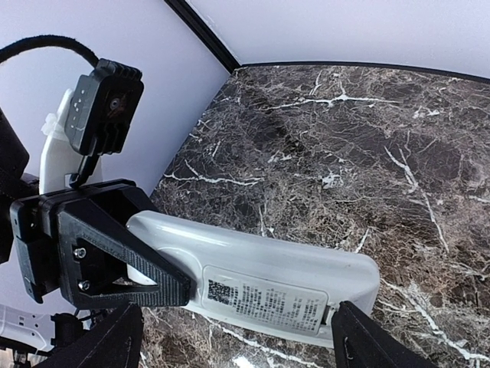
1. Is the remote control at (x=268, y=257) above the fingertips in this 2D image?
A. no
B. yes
B
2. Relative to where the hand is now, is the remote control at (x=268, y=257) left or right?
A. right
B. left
A
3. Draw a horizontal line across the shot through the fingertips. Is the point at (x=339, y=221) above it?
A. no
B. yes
B
